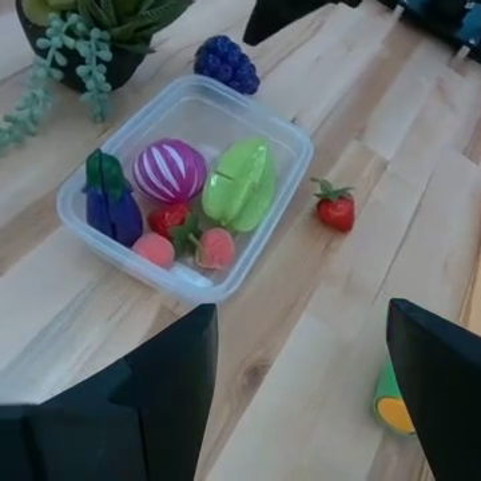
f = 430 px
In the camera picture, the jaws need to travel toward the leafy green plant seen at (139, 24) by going up.
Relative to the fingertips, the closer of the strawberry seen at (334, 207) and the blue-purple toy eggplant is the blue-purple toy eggplant.
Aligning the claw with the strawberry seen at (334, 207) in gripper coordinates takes 4.9 cm right and 3.7 cm down.
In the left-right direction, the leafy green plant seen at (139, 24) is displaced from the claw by 10.0 cm left.
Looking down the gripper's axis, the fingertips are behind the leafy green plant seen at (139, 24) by 25.3 cm.
